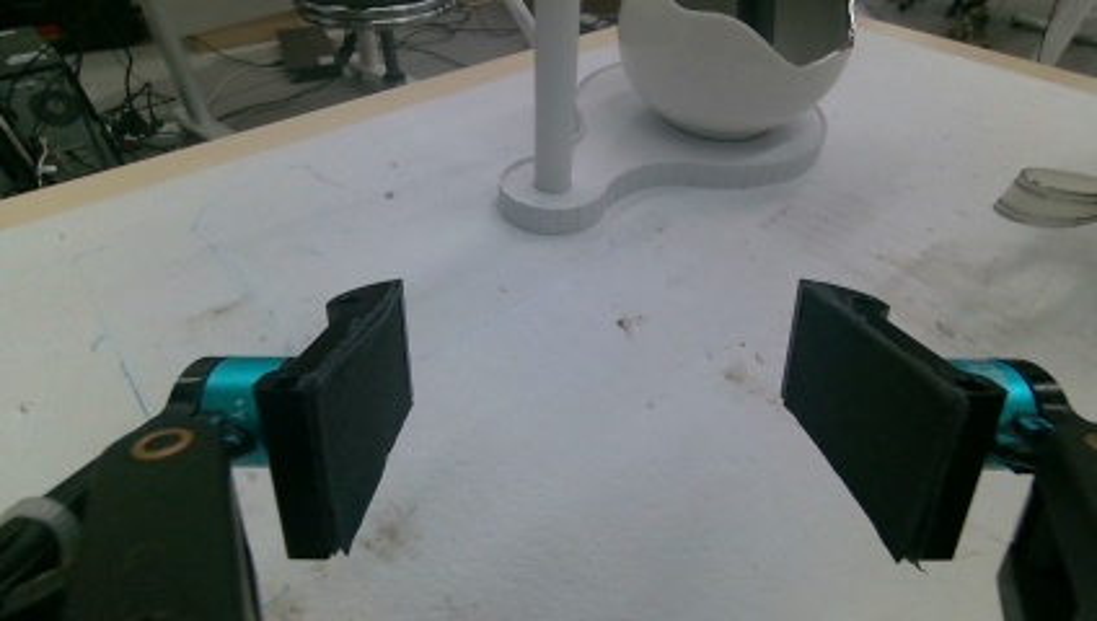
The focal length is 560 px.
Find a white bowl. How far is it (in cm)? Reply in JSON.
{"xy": [728, 84], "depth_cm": 29.5}
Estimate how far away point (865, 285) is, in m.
0.27
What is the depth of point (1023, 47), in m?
2.33
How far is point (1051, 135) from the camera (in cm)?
39.9
